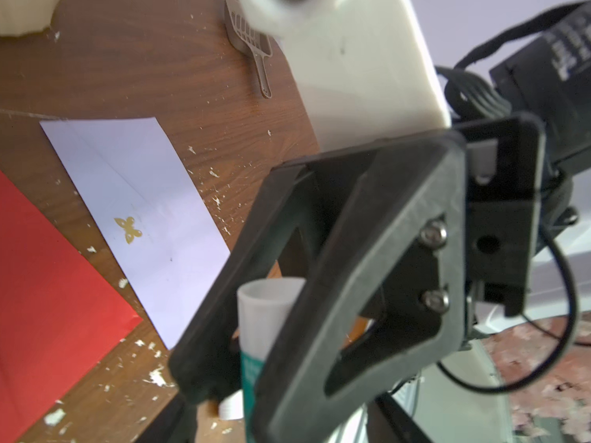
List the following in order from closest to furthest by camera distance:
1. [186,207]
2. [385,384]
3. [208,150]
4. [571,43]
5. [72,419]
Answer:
[385,384]
[571,43]
[72,419]
[186,207]
[208,150]

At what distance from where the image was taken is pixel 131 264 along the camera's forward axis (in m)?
0.233

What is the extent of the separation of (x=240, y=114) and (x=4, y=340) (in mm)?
365

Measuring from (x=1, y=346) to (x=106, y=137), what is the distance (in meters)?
0.186

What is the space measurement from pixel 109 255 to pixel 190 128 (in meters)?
0.186

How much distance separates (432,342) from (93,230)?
10.32 inches

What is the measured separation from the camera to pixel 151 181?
0.908 feet

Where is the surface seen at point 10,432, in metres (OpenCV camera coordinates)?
(-0.179, 0.123, 0.147)

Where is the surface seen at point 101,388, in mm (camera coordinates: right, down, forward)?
(-148, 119, 186)

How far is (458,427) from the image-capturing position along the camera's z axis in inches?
20.30

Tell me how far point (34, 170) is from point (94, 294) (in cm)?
10.8

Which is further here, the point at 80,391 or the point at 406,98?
the point at 80,391

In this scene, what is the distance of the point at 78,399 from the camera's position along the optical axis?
0.572 feet

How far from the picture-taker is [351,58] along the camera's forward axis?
9.1 cm

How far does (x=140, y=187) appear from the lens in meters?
0.266

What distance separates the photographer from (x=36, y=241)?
19.2 cm

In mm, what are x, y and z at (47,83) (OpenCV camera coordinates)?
(-231, -120, 243)

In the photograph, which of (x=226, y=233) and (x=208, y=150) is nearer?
(x=226, y=233)

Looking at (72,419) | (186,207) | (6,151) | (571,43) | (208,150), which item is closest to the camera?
(571,43)

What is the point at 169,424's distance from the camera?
68 mm

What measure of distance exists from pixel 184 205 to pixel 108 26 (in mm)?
221

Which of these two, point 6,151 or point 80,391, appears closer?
point 80,391

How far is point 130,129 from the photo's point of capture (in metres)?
0.283
